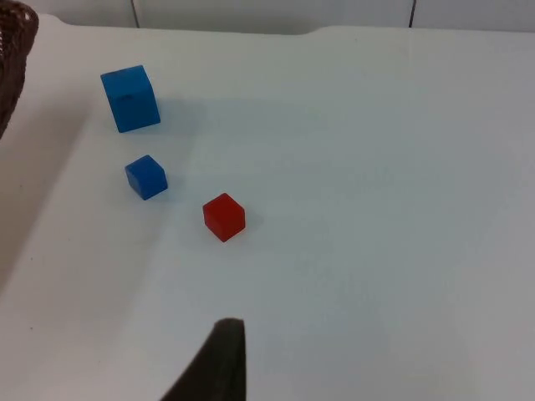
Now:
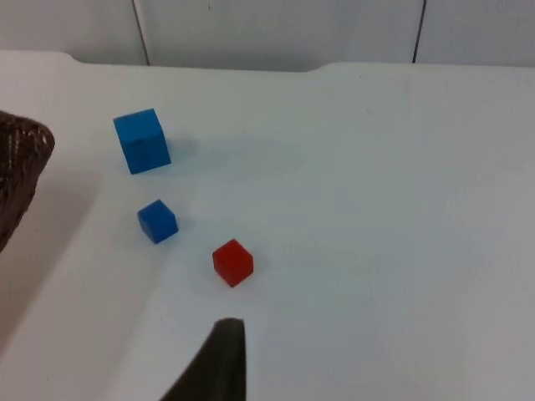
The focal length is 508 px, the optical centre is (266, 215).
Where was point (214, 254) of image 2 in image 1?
[205, 207]
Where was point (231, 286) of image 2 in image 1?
[223, 240]
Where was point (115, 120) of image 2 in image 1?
[103, 76]
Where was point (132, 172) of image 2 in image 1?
[120, 131]
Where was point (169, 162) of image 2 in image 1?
[158, 121]
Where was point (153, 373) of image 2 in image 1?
[141, 326]
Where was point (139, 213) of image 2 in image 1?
[126, 168]
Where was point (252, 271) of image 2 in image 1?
[244, 226]
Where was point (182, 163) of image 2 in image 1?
[172, 121]
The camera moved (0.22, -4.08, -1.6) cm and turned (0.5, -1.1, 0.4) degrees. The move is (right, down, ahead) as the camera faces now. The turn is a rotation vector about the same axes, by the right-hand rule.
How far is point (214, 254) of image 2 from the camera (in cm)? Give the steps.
Same point in image 1: (205, 207)
Lens distortion: small
Without the rotation = (205, 207) rotated by (-0.5, 1.1, -0.4) degrees = (215, 212)
Shift in y = 212 − 254 = -42 px
Pixels from centre = 212 − 215 = -3 px
Depth = (focal length × move down − pixels from centre × move ahead) ÷ shift = (508 × (-4.08) − (-3) × (-1.6)) ÷ (-42) = (-2072.64 − 4.8) ÷ (-42) = -2077.44 ÷ (-42) = 49.5 cm
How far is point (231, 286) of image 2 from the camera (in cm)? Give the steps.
Same point in image 1: (223, 240)
Lens distortion: small
Without the rotation = (223, 240) rotated by (-0.5, 1.1, -0.4) degrees = (233, 245)
Shift in y = 245 − 286 = -41 px
Pixels from centre = 245 − 215 = 30 px
Depth = (focal length × move down − pixels from centre × move ahead) ÷ shift = (508 × (-4.08) − 30 × (-1.6)) ÷ (-41) = (-2072.64 − (-48)) ÷ (-41) = -2024.64 ÷ (-41) = 49.4 cm
